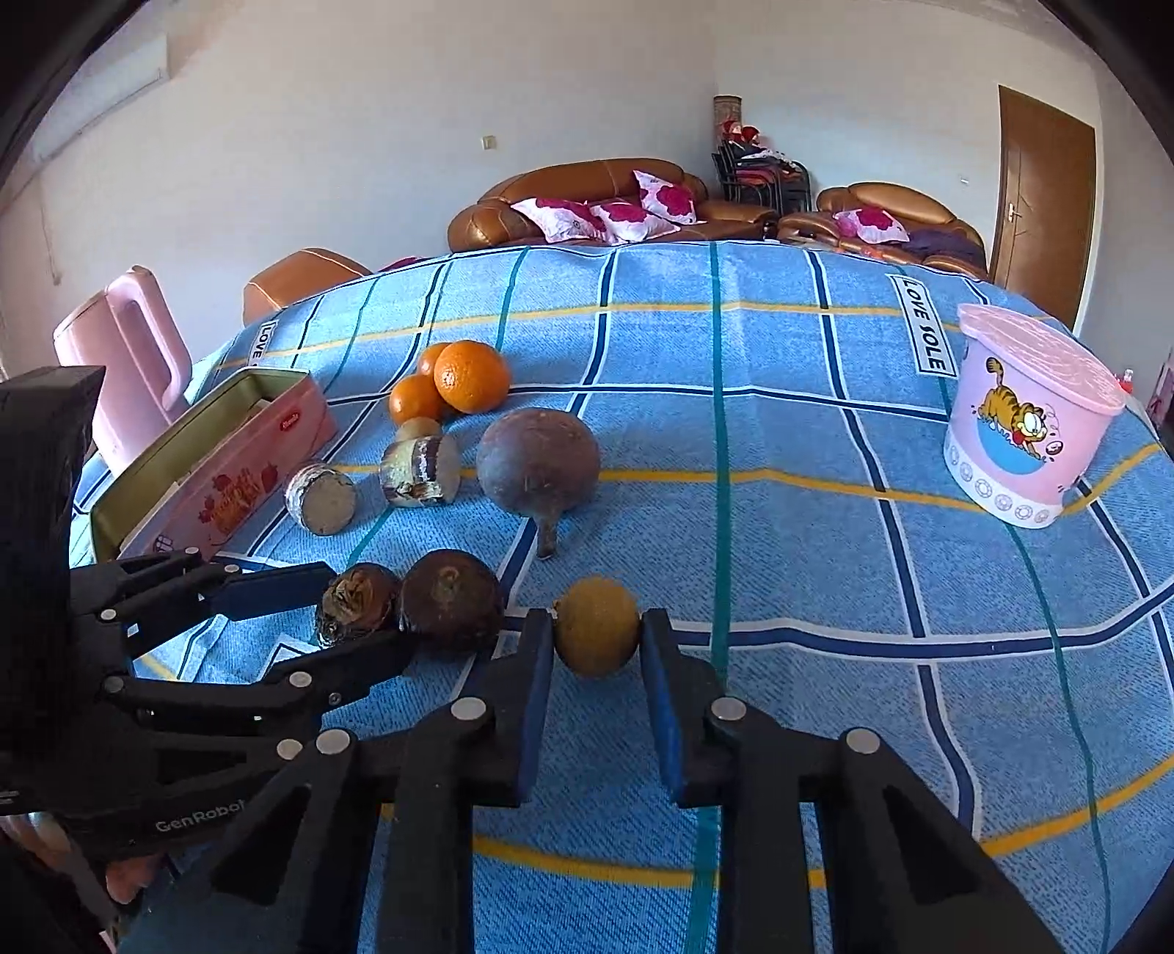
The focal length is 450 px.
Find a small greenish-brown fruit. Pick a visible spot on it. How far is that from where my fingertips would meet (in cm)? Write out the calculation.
Where the fingertips would meet: at (595, 630), depth ≈ 12.9 cm
Small greenish-brown fruit: at (596, 627), depth ≈ 11.3 cm
Forward = object depth − fingertip depth = 11.3 − 12.9 = -1.6 cm
Right of the fingertips ≈ 0.0 cm
Down from the fingertips ≈ -0.5 cm
Total distance = √(forward² + right² + down²) = √((-1.6)² + 0.0² + (-0.5)²) = 1.7 cm
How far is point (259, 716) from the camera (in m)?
0.085
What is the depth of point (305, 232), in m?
1.584
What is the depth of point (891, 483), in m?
0.180
